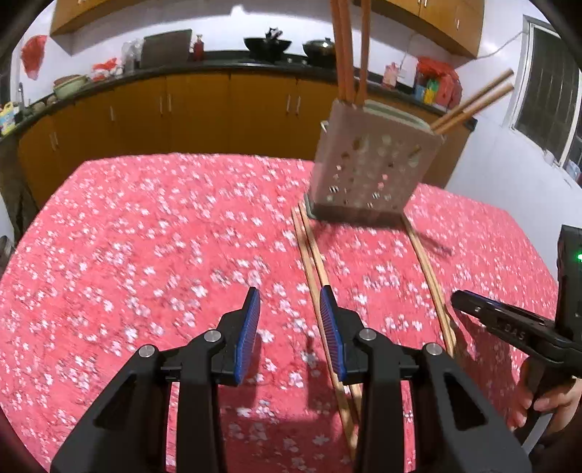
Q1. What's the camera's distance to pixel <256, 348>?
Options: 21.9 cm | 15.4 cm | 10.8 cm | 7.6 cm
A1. 15.4 cm

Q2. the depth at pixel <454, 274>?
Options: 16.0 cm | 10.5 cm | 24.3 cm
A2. 24.3 cm

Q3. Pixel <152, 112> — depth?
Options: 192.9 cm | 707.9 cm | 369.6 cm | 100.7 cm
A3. 100.7 cm

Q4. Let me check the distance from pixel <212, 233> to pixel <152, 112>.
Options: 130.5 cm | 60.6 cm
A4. 130.5 cm

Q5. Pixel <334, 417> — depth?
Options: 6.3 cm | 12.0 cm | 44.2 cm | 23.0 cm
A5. 12.0 cm

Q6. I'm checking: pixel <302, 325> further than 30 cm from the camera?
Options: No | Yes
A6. No

